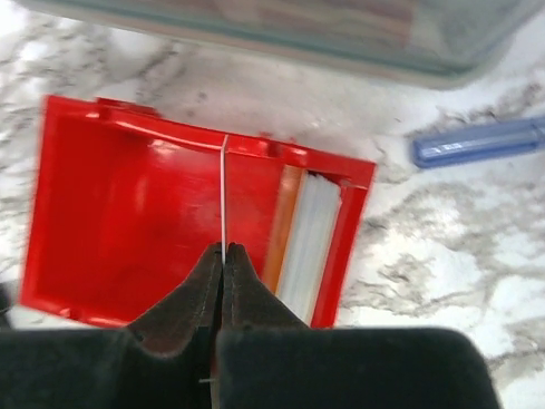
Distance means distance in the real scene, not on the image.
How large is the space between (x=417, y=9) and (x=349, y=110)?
0.445ft

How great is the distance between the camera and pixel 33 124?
30.3cm

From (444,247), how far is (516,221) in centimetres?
4.7

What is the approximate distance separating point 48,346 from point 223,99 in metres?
0.269

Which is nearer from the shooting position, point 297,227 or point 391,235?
point 297,227

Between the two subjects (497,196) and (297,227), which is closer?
(297,227)

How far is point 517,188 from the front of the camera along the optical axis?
0.280m

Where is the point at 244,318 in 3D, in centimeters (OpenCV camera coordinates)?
(-0.5, 2.2, 8.4)

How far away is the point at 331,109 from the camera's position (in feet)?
0.929

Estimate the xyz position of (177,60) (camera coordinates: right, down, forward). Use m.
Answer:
(-0.064, -0.096, 0.288)

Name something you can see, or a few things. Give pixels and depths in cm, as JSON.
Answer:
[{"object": "blue screwdriver", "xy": [505, 138], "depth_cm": 26.1}]

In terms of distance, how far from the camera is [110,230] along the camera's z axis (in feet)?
0.956

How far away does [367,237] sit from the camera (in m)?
0.294

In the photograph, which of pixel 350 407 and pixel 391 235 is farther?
pixel 391 235

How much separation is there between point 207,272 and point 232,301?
0.074ft

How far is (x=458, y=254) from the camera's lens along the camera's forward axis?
290 millimetres

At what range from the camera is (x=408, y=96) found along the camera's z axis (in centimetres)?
27.8

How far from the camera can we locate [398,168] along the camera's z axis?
0.936 ft
